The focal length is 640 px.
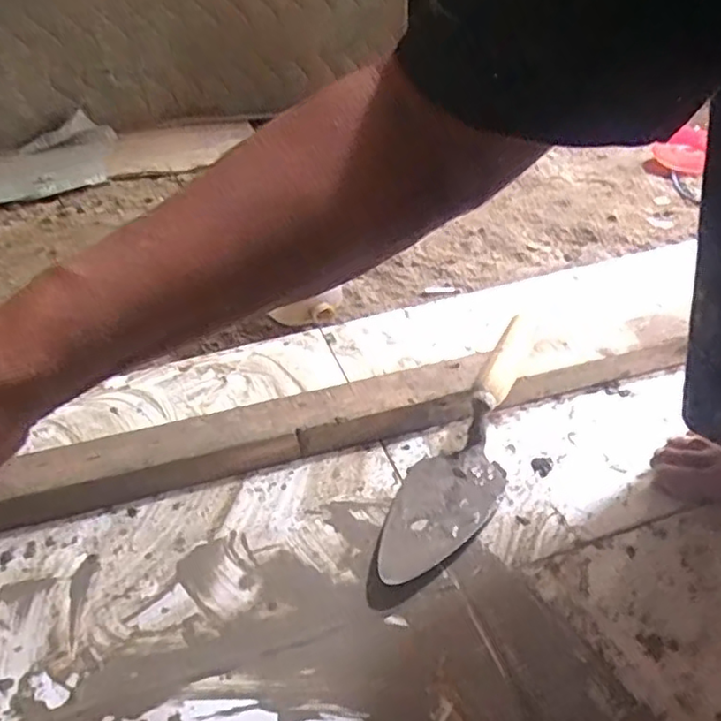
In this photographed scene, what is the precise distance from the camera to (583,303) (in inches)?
34.97

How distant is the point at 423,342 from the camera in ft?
2.48

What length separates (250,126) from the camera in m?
2.09

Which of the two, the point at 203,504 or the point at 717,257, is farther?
the point at 203,504

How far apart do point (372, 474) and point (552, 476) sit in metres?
0.16

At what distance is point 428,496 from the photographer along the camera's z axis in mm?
547

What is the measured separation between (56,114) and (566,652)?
6.398 ft

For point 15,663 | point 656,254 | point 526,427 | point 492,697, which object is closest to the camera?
point 492,697

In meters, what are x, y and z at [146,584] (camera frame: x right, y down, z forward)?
(-0.169, 0.176, 0.500)

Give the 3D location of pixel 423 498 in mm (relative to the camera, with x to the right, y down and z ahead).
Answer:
(54, 118, 544)

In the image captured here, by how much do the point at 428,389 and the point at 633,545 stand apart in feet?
0.74

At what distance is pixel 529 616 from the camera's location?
459 mm

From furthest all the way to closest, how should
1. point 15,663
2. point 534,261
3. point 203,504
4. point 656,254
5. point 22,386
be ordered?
1. point 534,261
2. point 656,254
3. point 203,504
4. point 15,663
5. point 22,386

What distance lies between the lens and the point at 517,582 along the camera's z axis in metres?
0.48

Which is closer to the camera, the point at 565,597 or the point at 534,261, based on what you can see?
the point at 565,597

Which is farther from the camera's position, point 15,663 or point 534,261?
point 534,261

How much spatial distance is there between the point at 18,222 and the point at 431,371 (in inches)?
46.87

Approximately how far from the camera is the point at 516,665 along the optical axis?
1.404 feet

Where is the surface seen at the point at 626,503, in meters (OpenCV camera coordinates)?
(0.224, 0.120, 0.536)

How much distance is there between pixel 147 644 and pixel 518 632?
26.5cm

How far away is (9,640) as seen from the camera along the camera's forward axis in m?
0.47

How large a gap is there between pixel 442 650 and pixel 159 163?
57.46 inches

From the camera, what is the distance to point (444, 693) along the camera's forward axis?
415mm
